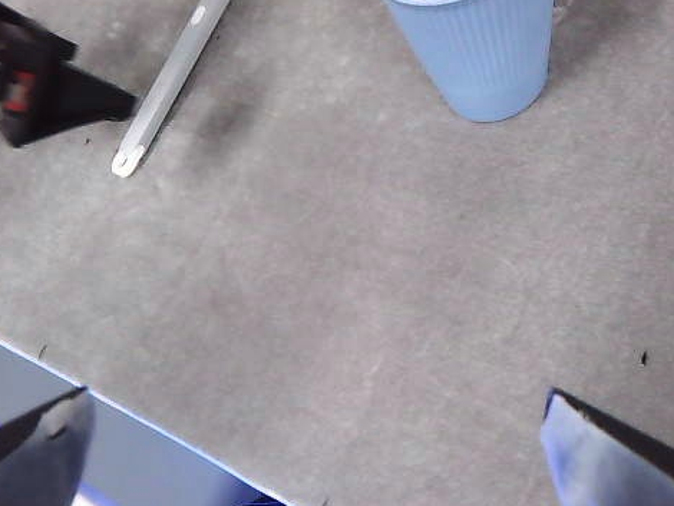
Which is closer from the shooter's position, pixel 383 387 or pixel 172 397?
pixel 383 387

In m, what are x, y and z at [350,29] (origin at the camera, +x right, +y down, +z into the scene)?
(0.009, -0.144, 0.424)

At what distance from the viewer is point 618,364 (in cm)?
28.9

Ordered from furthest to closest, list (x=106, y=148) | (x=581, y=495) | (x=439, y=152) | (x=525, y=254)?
1. (x=106, y=148)
2. (x=439, y=152)
3. (x=525, y=254)
4. (x=581, y=495)

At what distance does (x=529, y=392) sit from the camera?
11.74 inches

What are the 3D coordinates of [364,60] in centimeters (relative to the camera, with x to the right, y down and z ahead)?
(1.7, -12.0, 41.0)

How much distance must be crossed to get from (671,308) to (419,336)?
11.4 cm

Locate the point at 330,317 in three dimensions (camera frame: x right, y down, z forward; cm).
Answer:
(-0.4, 3.5, 35.0)

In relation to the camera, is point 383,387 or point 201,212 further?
point 201,212

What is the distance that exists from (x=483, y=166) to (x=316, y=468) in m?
0.180

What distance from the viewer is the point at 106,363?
0.394 metres

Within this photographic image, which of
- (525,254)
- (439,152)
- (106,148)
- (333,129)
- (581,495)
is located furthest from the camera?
(106,148)

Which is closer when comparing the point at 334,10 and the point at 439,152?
the point at 439,152

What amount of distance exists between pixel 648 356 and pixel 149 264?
0.288m

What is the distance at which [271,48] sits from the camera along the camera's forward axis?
17.48 inches

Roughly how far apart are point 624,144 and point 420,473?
7.47 inches

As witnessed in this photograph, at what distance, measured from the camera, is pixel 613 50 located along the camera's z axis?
0.348m

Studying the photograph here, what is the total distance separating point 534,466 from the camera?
285mm

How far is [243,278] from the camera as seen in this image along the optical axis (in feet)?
1.250

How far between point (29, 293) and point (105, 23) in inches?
8.98

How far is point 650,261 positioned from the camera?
0.301 metres

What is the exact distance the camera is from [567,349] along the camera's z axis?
300 mm

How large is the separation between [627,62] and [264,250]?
21.9cm
